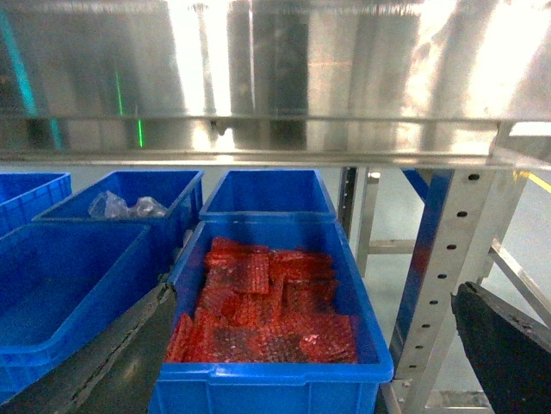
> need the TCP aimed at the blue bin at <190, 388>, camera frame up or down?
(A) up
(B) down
B
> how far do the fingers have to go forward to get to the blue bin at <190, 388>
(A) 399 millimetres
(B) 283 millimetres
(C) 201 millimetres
C
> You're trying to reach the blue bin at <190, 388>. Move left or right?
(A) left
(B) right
A
